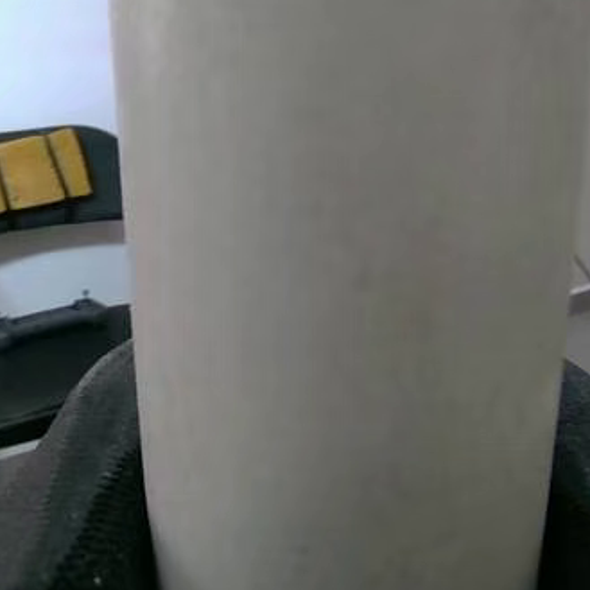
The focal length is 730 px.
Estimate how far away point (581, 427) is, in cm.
6.6
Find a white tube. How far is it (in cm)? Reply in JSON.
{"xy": [300, 366], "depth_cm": 5.4}
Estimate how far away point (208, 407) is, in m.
0.057
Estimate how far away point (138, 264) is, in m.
0.061
